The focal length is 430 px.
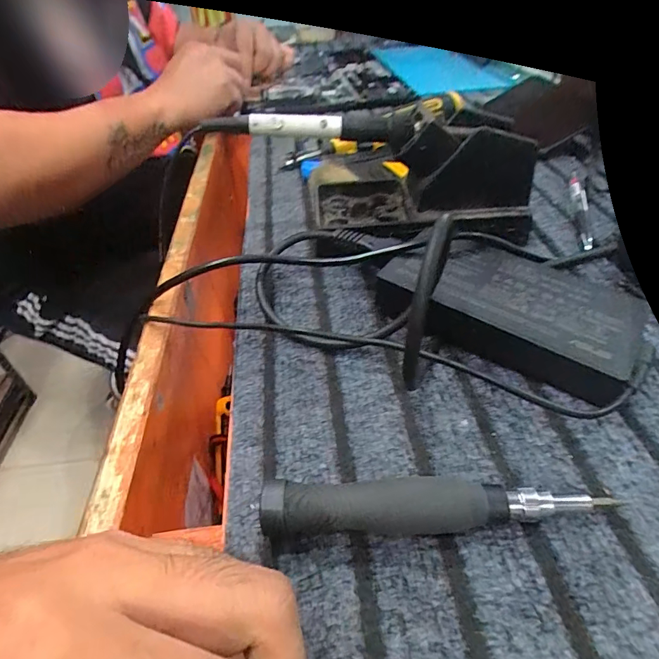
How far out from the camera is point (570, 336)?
21.8cm

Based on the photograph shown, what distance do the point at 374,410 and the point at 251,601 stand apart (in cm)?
12.3

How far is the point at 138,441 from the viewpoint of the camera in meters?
0.216

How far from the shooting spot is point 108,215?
54.8 cm

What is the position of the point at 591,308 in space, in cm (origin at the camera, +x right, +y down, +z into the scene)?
(14.2, -1.2, 23.2)

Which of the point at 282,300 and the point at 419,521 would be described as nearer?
the point at 419,521

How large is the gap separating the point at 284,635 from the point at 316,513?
0.184 feet

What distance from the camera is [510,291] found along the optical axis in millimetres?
243

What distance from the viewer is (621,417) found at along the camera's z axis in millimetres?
211

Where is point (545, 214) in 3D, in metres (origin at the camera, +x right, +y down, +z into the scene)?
(0.179, -0.096, 0.355)

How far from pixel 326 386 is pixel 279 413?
3.0 centimetres

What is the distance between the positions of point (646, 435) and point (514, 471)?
69 millimetres

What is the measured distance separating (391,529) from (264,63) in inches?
28.94

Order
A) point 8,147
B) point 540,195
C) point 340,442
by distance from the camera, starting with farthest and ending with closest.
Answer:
1. point 8,147
2. point 540,195
3. point 340,442

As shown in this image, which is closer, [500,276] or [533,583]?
[533,583]

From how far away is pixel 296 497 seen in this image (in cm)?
16.8

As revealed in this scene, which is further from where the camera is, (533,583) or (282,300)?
(282,300)

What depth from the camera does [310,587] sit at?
0.535ft

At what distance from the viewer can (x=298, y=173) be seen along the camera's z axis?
438 mm

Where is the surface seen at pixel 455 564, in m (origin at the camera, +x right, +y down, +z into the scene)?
(0.049, 0.091, 0.166)

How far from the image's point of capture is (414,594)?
159mm

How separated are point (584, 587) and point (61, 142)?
0.607 meters

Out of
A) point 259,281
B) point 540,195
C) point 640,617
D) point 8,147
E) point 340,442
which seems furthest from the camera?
point 8,147
